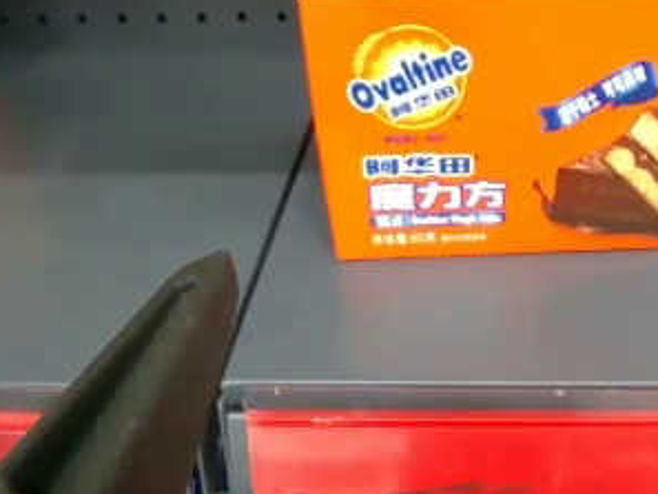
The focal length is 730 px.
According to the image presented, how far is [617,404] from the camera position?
21.2 centimetres

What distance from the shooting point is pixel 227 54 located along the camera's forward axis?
472 millimetres

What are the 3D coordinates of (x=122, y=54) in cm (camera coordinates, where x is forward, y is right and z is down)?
(48.5, -12.2, -11.7)

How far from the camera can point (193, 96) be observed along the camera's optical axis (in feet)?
1.401

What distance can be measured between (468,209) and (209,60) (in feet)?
0.826

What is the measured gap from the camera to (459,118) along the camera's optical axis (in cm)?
24.5

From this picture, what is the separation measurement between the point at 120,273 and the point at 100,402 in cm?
21.1

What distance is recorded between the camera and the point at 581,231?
0.864 ft

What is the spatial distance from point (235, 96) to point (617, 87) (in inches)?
9.48

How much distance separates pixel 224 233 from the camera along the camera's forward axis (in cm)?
31.2

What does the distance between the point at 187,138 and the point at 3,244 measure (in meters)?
0.101

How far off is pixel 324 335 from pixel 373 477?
0.167 ft

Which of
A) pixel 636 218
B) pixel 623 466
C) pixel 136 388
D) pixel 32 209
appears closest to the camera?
pixel 136 388

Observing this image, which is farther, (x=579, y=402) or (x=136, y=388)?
(x=579, y=402)

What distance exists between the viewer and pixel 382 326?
25.1 centimetres

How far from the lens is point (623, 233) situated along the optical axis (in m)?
0.262

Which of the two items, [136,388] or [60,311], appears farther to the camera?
[60,311]

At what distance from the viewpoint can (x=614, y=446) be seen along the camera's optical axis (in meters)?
0.211

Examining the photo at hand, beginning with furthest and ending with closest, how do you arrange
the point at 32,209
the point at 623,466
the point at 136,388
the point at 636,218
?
the point at 32,209 > the point at 636,218 > the point at 623,466 > the point at 136,388

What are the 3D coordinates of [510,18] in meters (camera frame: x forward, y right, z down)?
(0.224, 0.056, -0.071)

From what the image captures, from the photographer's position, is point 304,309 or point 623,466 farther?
point 304,309

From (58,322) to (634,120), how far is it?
0.697 feet

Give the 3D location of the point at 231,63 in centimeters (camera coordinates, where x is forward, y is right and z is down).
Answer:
(46.1, -5.5, -10.9)
